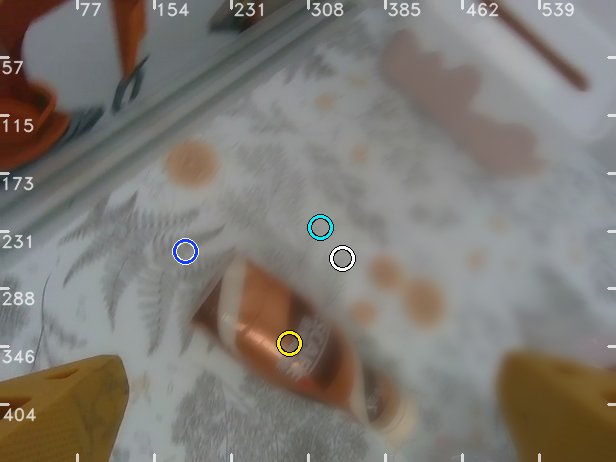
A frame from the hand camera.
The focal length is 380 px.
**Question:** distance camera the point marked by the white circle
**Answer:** Somewhere near 30.2 centimeters.

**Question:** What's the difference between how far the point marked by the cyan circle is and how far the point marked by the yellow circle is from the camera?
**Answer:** The point marked by the cyan circle is 9.0 centimeters farther back.

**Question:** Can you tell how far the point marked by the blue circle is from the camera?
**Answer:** Depth: 27.3 centimeters.

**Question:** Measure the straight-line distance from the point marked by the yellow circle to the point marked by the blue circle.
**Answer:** My estimate is 10.8 centimeters.

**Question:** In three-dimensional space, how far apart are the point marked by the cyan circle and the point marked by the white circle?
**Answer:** Somewhere around 3.0 centimeters.

